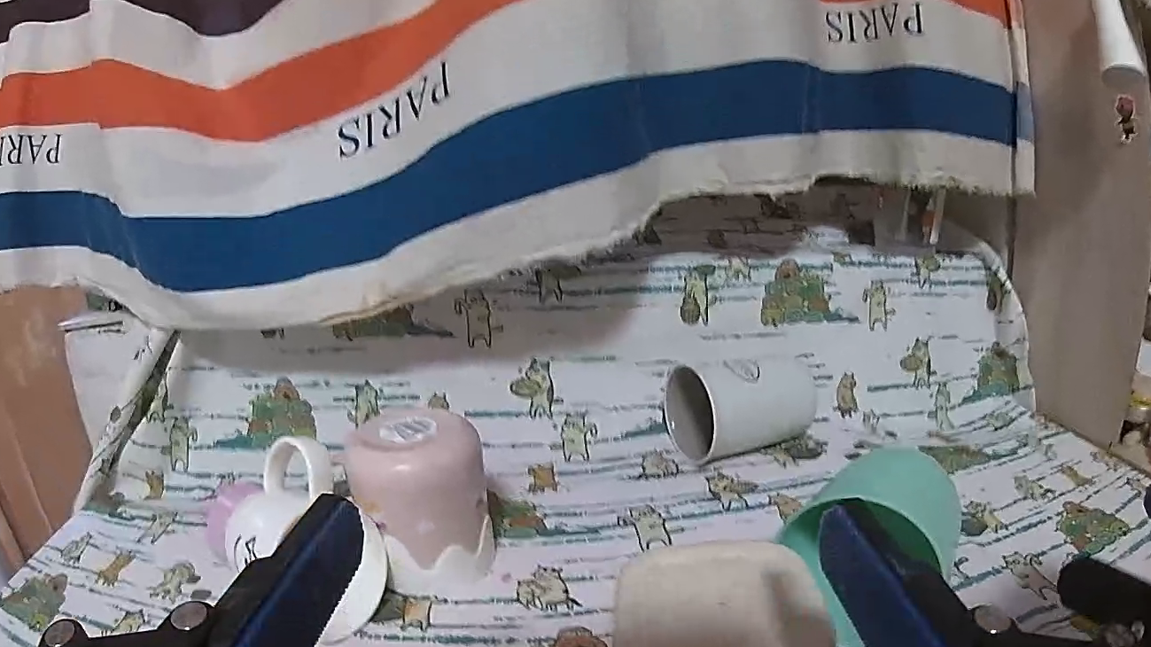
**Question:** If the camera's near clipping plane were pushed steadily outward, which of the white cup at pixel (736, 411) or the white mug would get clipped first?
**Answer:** the white mug

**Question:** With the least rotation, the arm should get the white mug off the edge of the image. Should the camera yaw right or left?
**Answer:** right

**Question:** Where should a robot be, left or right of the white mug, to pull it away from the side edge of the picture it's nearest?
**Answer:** right

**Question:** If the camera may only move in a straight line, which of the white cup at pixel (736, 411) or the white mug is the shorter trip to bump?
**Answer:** the white mug

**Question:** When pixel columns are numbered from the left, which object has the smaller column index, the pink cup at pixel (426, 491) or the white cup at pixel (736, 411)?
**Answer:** the pink cup

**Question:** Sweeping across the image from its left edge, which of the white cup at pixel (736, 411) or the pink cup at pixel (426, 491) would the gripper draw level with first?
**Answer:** the pink cup

